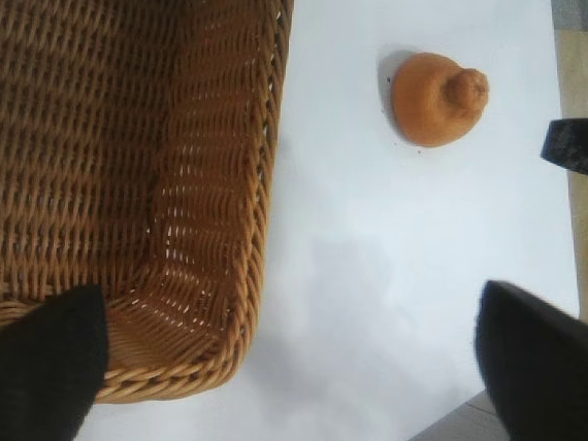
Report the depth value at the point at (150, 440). I'd estimate 33.4 cm.
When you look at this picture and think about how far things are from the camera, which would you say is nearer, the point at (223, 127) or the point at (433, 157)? The point at (223, 127) is in front.
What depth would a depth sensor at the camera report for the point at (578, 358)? Estimated at 8.6 cm.
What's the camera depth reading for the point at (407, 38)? It's roughly 47.9 cm from the lens.
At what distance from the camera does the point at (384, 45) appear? Its depth is about 46.0 cm.
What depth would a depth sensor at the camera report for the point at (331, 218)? Its depth is about 42.5 cm.
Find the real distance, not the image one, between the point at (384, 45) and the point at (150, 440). 35.6 cm
